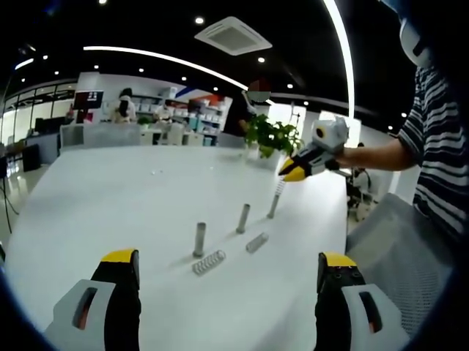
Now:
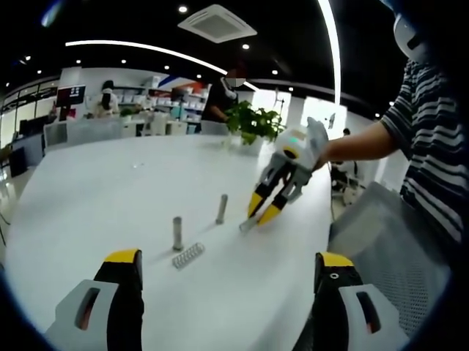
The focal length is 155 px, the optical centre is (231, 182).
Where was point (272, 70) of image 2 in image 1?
[287, 84]
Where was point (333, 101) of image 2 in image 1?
[347, 115]
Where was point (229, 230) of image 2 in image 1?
[250, 239]
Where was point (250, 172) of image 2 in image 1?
[267, 185]
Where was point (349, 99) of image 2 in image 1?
[362, 113]
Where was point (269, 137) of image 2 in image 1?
[286, 151]
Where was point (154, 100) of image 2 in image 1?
[172, 111]
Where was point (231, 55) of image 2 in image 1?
[248, 68]
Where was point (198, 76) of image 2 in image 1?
[215, 88]
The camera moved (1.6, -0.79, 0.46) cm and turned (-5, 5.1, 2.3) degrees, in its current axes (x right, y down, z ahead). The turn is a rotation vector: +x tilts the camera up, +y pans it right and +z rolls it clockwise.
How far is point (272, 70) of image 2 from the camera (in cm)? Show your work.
In image 1: (287, 84)
Lens distortion: too large to triangulate
Estimated depth ≈ 357.8 cm
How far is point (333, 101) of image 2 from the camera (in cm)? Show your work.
In image 1: (347, 115)
Lens distortion: too large to triangulate
Estimated depth ≈ 345.6 cm
